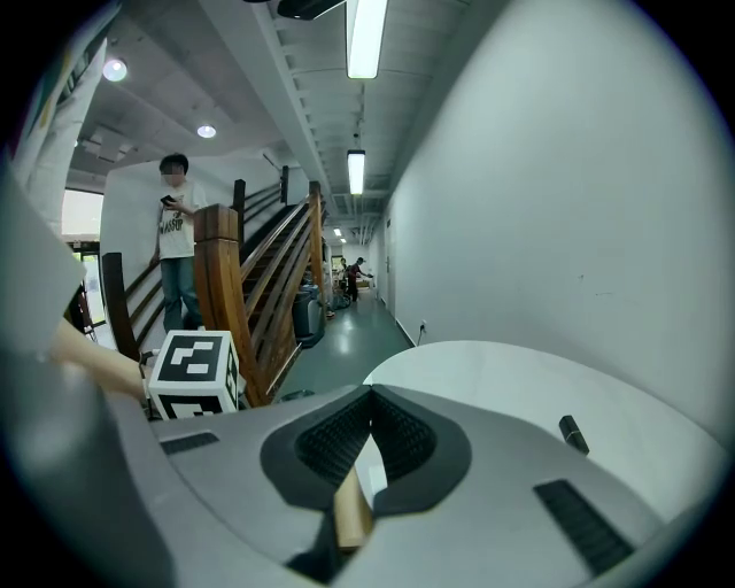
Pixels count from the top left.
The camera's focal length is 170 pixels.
From the viewpoint of this shot, is pixel (x=327, y=236) under 2.1 meters away?

Nope.

Let me check the distance from pixel (x=304, y=306) to the stairs at (x=271, y=268). Measure in metres. Round it.

Best guess: 0.9 meters.

Which would the camera see as farther away: pixel (x=219, y=318) or the stairs at (x=271, y=268)?

That's the stairs at (x=271, y=268).

Who's farther from the camera here, pixel (x=221, y=279) or pixel (x=261, y=327)?

Pixel (x=261, y=327) is further away.

Looking at this photo, what's the depth of pixel (x=304, y=306) (metres)? Round it.

Roughly 2.1 meters.

